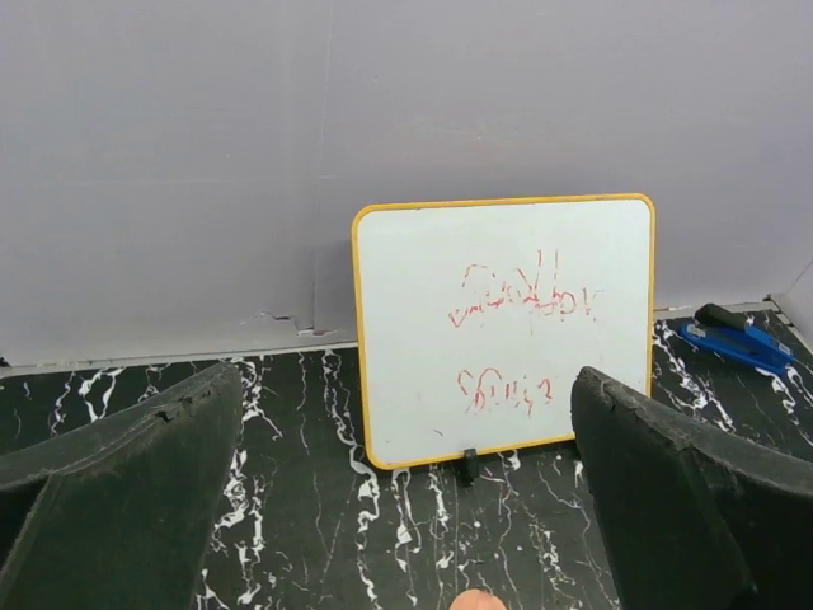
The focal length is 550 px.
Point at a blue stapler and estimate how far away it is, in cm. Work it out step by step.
Pixel: (722, 333)
Edges: (696, 321), (791, 360)
Apparent size = √((791 - 696)² + (360 - 321)²) = 103 px
Actual size ≈ 13.8 cm
Distance from the camera = focal length · actual size / apparent size = 550 · 13.8 / 103 = 73.7 cm
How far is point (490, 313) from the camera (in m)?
0.59
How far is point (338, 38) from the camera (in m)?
0.48
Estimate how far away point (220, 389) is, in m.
0.13
